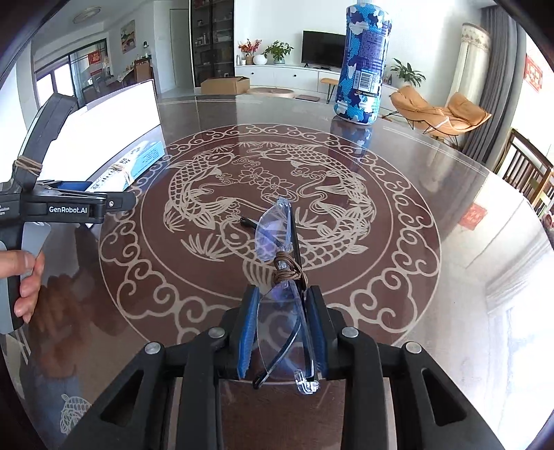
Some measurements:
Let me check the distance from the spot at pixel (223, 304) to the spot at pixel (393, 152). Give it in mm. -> That's roughly 311 mm.
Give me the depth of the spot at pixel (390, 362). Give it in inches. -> The spot at pixel (390, 362) sits about 2.4 in away.
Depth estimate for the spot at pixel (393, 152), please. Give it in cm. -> 27.5 cm from the camera.
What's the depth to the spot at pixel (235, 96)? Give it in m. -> That's 0.456 m.
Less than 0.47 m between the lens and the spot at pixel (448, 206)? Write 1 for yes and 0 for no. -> 1
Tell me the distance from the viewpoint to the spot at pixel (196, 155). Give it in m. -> That's 0.242 m.
